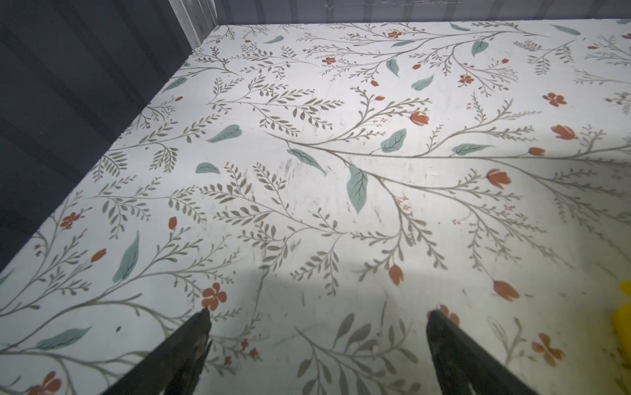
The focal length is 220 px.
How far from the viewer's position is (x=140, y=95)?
29.5cm

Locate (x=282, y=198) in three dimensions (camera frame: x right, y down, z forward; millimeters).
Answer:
(-25, 1, 163)

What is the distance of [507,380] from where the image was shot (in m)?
0.06

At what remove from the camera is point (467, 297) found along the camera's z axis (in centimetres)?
11.9

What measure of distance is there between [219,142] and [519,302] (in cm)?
23.3

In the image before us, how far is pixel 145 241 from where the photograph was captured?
0.15 meters

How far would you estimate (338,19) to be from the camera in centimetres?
34.3

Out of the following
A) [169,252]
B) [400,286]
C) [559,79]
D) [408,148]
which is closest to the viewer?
[400,286]

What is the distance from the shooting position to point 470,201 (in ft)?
0.49

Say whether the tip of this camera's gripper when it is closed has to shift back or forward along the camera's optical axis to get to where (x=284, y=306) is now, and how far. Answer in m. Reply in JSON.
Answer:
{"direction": "forward", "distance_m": 0.031}

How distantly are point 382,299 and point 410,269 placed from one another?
0.077ft

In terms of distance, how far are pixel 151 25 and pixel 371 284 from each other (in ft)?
1.34

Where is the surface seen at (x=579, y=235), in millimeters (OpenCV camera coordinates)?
(156, 21, 131)

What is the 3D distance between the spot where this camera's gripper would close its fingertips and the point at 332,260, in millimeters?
46

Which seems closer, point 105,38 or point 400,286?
point 400,286

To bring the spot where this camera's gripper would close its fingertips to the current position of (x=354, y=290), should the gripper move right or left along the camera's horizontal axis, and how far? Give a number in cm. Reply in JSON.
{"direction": "right", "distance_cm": 2.3}

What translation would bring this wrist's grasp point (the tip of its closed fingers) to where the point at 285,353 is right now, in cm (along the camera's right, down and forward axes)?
(-1.5, 2.4, 1.9)

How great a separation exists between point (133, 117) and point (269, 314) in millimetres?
312

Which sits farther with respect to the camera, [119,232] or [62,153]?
[62,153]

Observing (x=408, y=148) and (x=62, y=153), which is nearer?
(x=408, y=148)

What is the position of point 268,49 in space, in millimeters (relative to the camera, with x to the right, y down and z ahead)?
(-60, -176, 282)

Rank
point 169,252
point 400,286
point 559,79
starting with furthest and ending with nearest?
point 559,79, point 169,252, point 400,286

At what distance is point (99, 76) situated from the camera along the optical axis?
0.25 meters

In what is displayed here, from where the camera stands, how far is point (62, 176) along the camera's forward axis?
0.738 feet

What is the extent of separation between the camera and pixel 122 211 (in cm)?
17.0

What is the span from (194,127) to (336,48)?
0.18 m
